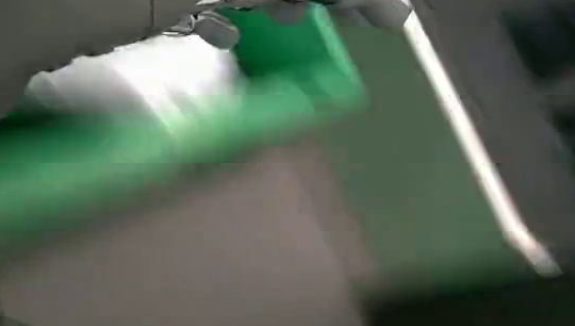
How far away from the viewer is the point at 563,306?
27.0cm

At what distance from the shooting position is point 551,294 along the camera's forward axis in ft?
0.897

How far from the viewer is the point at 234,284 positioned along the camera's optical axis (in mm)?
289

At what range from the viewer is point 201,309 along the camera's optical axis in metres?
0.267

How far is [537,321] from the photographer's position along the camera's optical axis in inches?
11.16

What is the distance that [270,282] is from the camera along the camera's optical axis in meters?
0.311

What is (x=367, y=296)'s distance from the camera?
0.377m

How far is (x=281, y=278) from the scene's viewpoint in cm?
32.0

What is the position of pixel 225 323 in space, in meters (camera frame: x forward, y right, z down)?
(0.276, -0.037, 0.094)

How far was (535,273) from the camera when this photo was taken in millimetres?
279
